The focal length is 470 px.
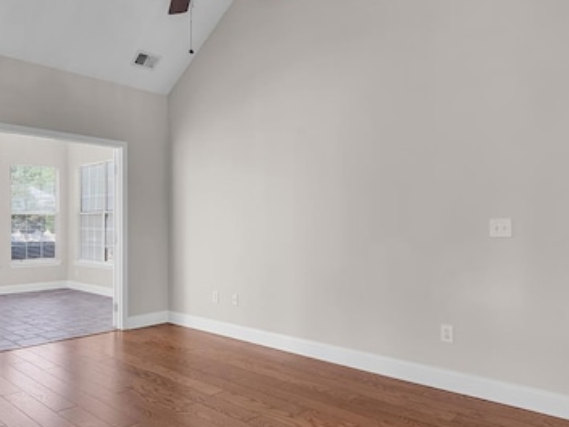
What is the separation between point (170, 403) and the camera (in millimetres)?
3064

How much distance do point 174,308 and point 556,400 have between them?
381 cm

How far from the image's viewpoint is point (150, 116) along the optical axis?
5.44 metres

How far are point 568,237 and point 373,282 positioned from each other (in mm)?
1337

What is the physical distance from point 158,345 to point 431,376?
247 centimetres

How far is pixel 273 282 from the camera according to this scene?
4599 mm

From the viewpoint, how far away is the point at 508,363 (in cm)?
336

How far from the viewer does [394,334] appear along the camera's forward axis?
3.84 meters

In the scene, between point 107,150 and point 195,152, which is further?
point 107,150

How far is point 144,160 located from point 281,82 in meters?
1.89

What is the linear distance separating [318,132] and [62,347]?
3.21 metres

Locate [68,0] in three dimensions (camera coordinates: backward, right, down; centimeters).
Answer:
(-402, -194, -190)

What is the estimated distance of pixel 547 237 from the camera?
3.25 metres

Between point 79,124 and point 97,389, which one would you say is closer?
point 97,389

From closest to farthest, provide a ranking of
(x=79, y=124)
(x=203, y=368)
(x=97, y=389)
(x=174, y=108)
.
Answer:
(x=97, y=389)
(x=203, y=368)
(x=79, y=124)
(x=174, y=108)

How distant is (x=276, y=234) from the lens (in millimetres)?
4573

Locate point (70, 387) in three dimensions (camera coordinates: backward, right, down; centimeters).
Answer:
(-326, -159, 129)

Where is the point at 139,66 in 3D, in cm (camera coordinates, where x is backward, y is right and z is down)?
(-504, -161, -161)

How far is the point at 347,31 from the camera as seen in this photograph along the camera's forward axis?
4.13 metres

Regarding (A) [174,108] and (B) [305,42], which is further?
(A) [174,108]

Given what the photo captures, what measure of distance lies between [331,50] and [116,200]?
2.79 m

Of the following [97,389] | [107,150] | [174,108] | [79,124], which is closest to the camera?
[97,389]

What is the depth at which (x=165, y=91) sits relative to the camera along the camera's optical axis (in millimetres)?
5535
